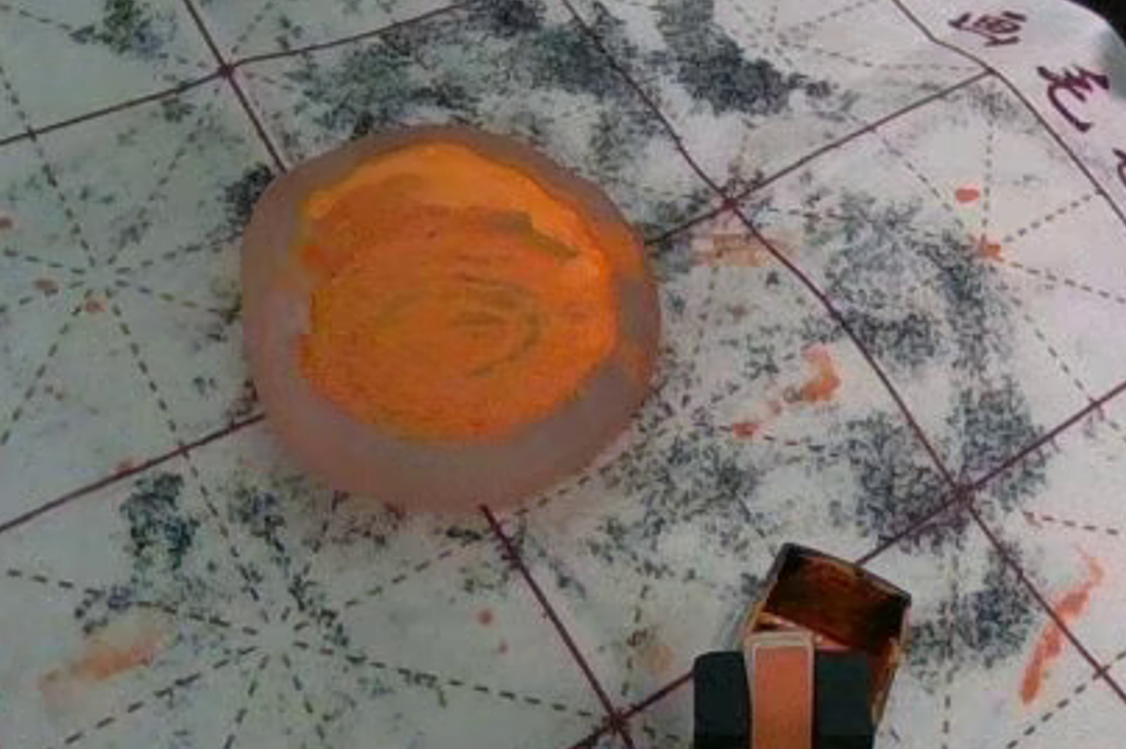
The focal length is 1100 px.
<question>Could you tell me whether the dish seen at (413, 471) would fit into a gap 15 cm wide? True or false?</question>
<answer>True</answer>
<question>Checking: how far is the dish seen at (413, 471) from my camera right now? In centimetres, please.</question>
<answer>23.1</answer>
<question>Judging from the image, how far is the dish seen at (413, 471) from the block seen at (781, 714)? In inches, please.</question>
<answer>4.4</answer>
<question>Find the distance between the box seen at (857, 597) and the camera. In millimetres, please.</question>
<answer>211</answer>
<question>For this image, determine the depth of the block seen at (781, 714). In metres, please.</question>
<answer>0.151</answer>
